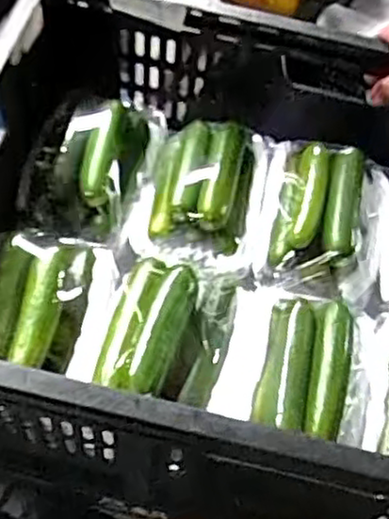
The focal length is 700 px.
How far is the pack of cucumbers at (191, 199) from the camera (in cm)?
65.2
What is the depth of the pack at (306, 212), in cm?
63.8
